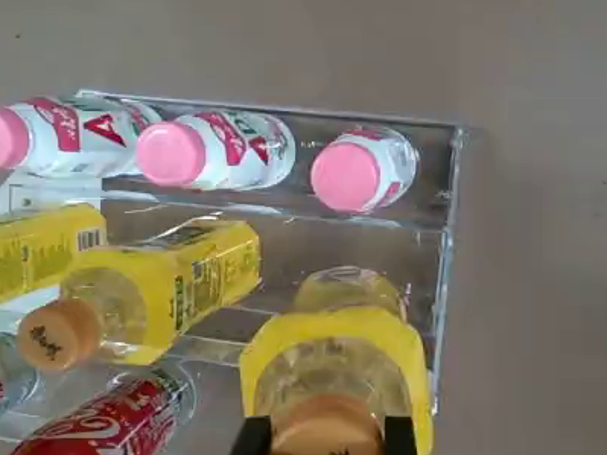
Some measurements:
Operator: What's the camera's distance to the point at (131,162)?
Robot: Approximately 51.2 centimetres.
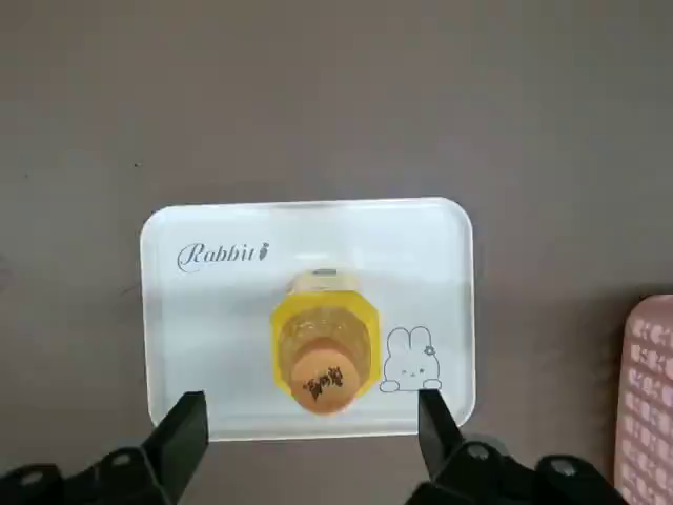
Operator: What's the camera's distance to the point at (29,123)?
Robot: Approximately 37.6 centimetres.
